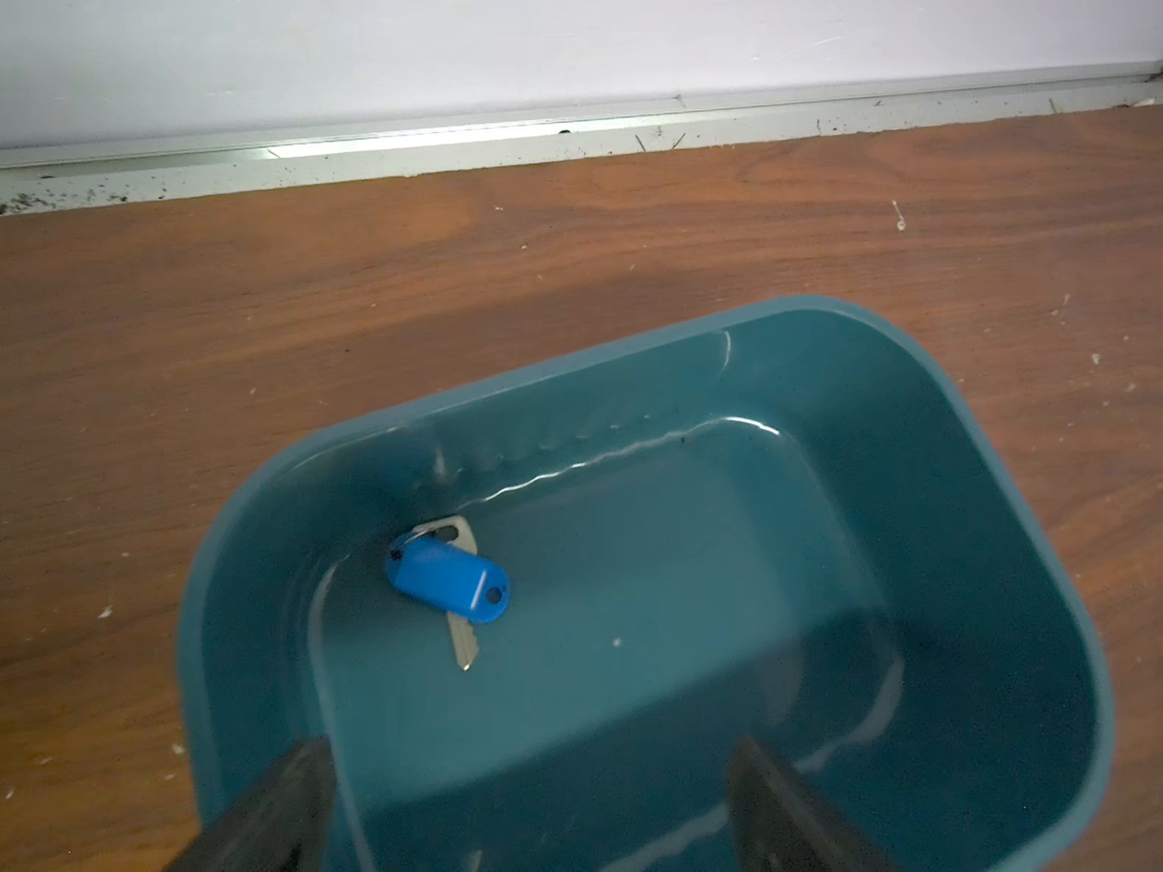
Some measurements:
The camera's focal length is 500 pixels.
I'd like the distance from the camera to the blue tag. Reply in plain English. From the lens, the blue tag is about 18.2 cm away.
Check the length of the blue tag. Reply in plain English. Measured along its longest side, the blue tag is about 4.8 cm.
